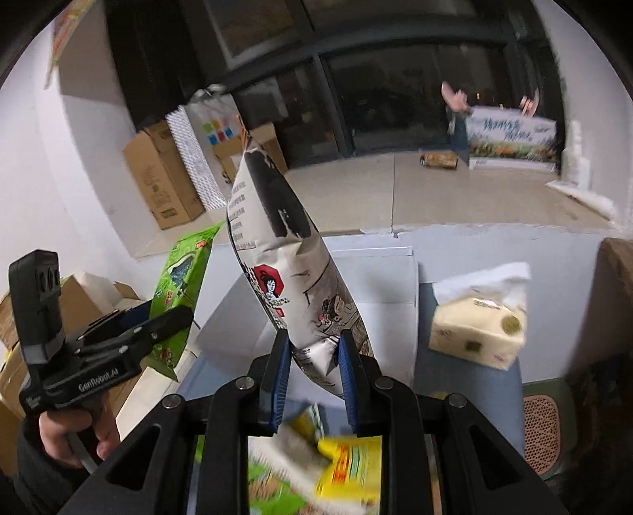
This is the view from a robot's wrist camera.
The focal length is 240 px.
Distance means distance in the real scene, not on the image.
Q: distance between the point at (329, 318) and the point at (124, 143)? About 107.1cm.
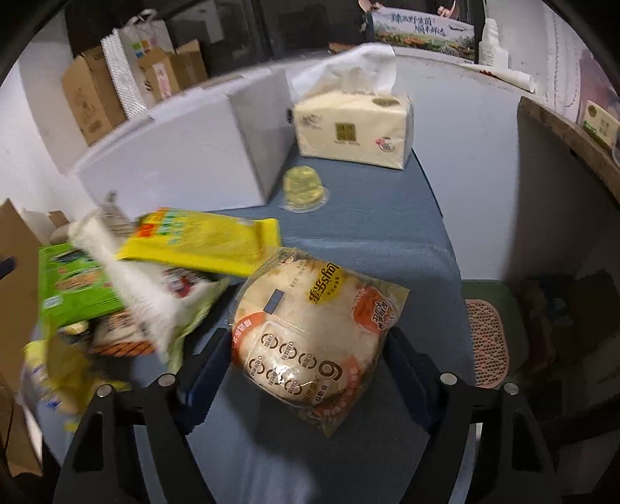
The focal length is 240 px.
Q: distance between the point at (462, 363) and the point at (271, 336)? About 11.9cm.
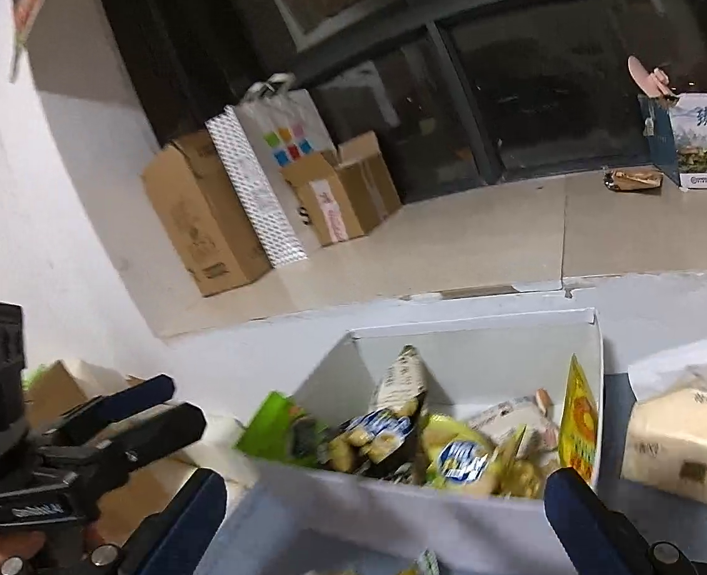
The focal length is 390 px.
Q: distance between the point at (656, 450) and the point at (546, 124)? About 75.3cm.
